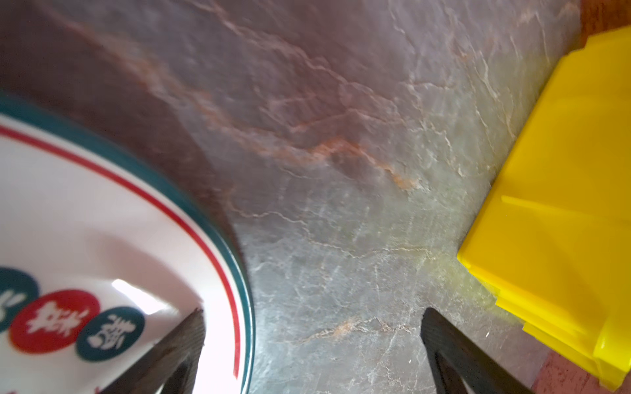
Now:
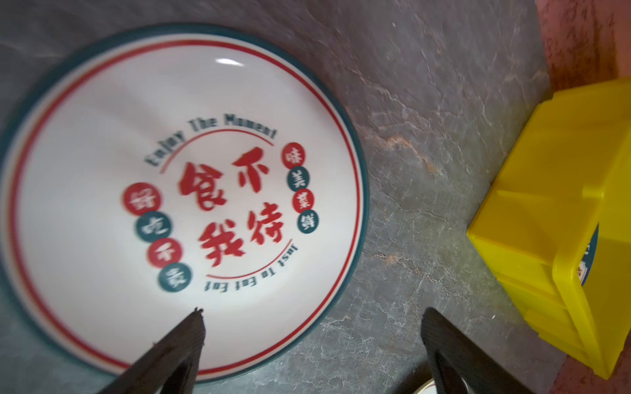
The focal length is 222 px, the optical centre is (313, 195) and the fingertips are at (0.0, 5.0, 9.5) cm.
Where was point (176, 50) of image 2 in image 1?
out of view
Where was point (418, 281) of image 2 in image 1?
[388, 339]
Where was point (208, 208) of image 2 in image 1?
out of view
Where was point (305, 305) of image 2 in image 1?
out of view
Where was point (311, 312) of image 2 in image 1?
out of view
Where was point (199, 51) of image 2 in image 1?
out of view
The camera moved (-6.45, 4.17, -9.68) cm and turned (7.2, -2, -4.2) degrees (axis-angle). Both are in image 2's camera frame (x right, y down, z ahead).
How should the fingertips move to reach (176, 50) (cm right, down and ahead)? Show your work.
In image 1: out of view, so can't triangulate
Depth by eye ≈ 12.3 cm
Right of the camera ≈ -7.6 cm
Down from the camera ≈ -7.6 cm
From the fingertips = (right, down, depth) − fingertips = (-7.6, -7.6, 12.3) − (0.0, 5.0, 9.5) = (-7.6, -12.6, 2.8) cm
Between the fingers? no
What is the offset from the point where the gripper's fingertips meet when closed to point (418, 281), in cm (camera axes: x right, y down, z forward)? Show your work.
In image 1: (388, 339)
Lens distortion: small
Corrected for the turn = (388, 339) rotated by (-7.2, 2, 4.2) degrees = (392, 391)
Disparity in y = 391 − 281 = 110 px
Pixels from centre = 391 − 195 = 196 px
Depth = (focal length × move down − pixels from centre × move ahead) ÷ disparity = (222 × 4.17 − 196 × (-9.68)) ÷ 110 = (925.74 − (-1897.28)) ÷ 110 = 2823.02 ÷ 110 = 25.7 cm
Right of the camera ≈ 12.2 cm
Down from the camera ≈ 9.3 cm
From the fingertips = (right, down, depth) − fingertips = (12.2, 9.3, 25.7) − (0.0, 5.0, 9.5) = (12.2, 4.3, 16.2) cm
Between the fingers? no
